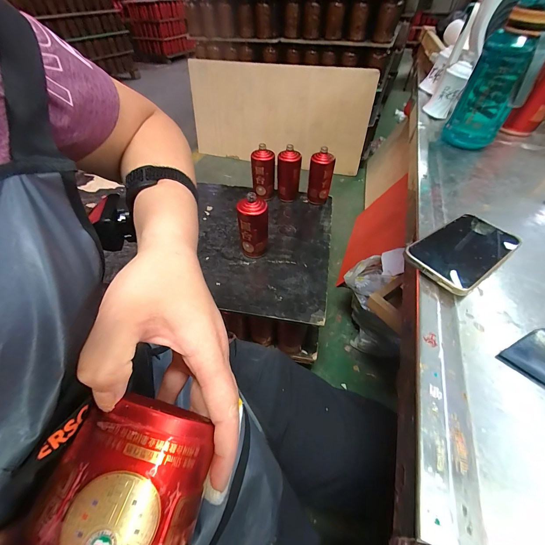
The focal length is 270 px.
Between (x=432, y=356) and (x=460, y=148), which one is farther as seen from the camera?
(x=460, y=148)

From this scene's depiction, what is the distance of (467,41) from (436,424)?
0.931m

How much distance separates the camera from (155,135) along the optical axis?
282mm

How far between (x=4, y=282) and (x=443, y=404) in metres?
0.294

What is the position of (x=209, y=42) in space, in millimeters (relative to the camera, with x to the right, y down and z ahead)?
(-359, -1304, 1524)

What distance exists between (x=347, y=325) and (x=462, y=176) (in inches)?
26.12

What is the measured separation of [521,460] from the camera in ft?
0.623

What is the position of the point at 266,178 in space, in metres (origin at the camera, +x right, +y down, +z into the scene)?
(-0.022, -0.327, 0.936)

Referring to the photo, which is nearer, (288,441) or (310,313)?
(288,441)

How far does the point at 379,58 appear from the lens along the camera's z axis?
134.2cm

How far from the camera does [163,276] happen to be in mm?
167

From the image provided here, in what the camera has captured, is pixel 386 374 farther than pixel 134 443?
Yes

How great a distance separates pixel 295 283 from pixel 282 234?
0.208 metres

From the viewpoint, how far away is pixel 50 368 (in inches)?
5.58

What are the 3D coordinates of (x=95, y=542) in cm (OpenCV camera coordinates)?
(-7.5, 11.4, 11.4)

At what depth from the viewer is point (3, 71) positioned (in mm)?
166

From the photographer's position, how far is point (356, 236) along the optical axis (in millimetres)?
1281

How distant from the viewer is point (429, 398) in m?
0.211

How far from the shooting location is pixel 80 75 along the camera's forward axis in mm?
221

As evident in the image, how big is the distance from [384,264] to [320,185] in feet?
1.117

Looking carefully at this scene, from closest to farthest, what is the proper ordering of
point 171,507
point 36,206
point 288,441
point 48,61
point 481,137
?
point 171,507 < point 36,206 < point 48,61 < point 288,441 < point 481,137

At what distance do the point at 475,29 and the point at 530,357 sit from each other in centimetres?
85.5

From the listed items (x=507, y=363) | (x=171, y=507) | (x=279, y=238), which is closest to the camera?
(x=171, y=507)
